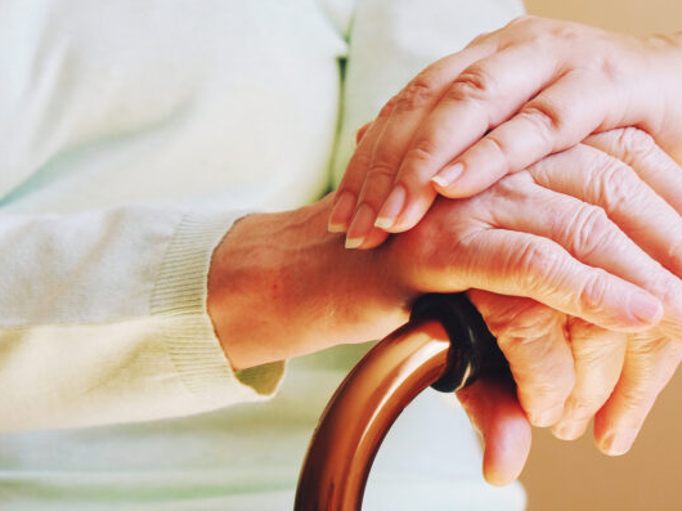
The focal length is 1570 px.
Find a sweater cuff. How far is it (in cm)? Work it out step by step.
Location: (196, 321)
Edge pixels: (178, 227), (228, 404)
Apparent size = √((228 - 178)² + (404 - 227)²) = 184 px
Real size ≈ 8.3 cm
Distance from the camera = focal length · real size / apparent size = 1570 · 8.3 / 184 = 70.8 cm
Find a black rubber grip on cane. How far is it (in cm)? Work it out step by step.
Location: (462, 340)
Edge pixels: (435, 294), (481, 376)
Apparent size = √((481 - 435)² + (376 - 294)²) = 94 px
Real size ≈ 3.7 cm
Distance from the camera = focal length · real size / apparent size = 1570 · 3.7 / 94 = 61.8 cm
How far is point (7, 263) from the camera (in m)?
0.723
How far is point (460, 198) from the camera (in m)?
0.659
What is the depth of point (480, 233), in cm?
64.3
